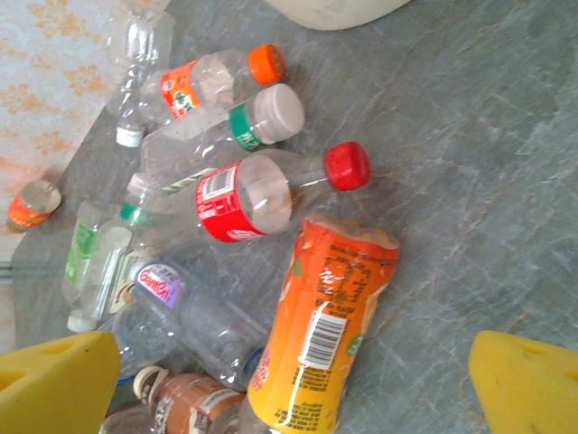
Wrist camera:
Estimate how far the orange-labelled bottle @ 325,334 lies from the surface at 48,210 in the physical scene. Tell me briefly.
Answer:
distance from the surface at 48,210 to the orange-labelled bottle @ 325,334 is roughly 584 mm
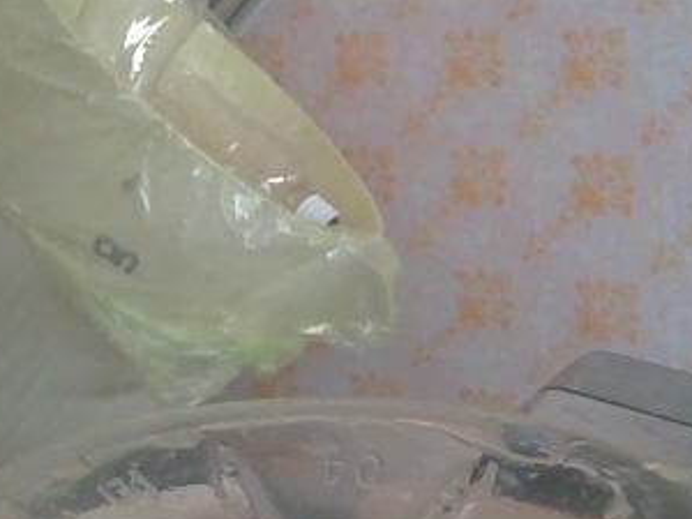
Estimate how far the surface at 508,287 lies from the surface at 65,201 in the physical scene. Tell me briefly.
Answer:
distance from the surface at 65,201 to the surface at 508,287 is roughly 385 mm
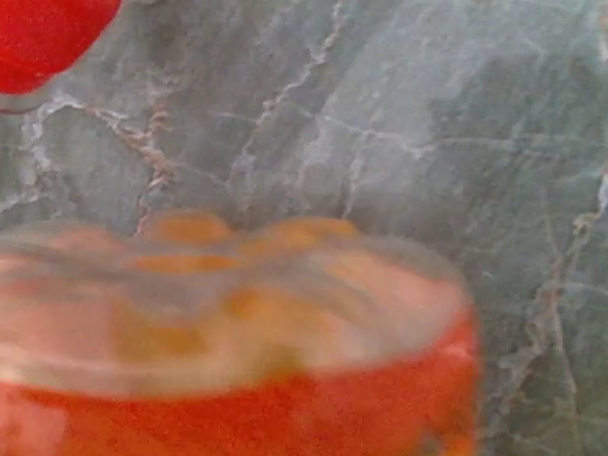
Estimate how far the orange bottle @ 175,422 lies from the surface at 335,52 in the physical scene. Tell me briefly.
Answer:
distance from the surface at 335,52 to the orange bottle @ 175,422 is roughly 56 mm
